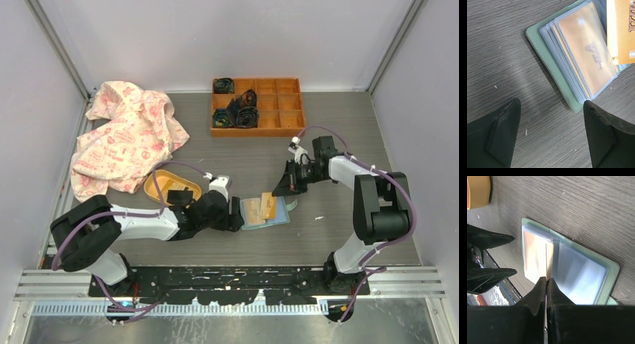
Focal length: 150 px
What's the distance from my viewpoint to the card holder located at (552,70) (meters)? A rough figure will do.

0.15 metres.

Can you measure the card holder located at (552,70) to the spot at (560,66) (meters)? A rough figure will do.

0.01 metres.

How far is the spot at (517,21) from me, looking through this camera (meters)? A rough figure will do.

0.14 metres.

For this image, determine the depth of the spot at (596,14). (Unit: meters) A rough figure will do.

0.16 metres.

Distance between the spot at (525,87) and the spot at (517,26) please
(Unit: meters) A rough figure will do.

0.06 metres.

